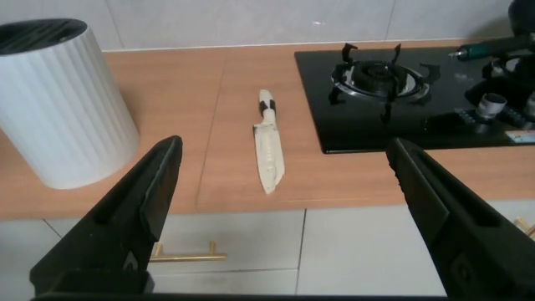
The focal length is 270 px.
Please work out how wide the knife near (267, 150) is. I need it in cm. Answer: Around 4.1 centimeters, I'd say.
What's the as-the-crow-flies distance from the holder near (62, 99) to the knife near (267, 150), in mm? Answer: Somewhere around 280 millimeters.
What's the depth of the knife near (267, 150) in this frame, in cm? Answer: It's roughly 43.6 centimeters from the lens.
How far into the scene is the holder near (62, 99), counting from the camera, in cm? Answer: That's 33.2 centimeters.
